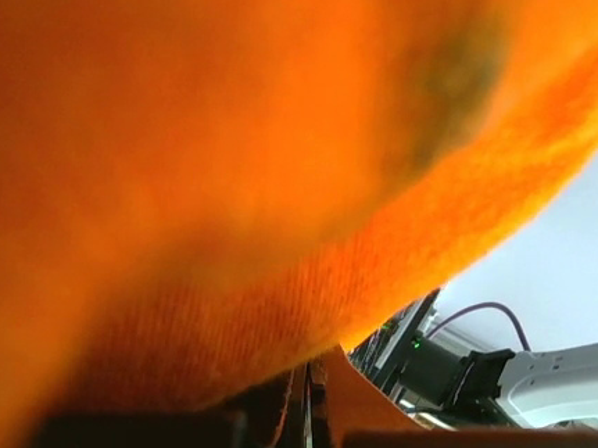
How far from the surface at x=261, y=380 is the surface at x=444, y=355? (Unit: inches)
21.0 inches

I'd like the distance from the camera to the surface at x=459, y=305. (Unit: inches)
36.5 inches

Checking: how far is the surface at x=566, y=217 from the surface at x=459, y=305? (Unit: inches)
10.0 inches

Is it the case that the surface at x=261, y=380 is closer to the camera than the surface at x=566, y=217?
yes

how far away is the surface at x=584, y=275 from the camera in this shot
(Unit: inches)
30.3 inches

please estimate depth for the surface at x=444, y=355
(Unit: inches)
23.1 inches

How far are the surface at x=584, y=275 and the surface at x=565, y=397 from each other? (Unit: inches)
14.2 inches

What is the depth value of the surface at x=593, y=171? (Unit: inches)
27.5 inches

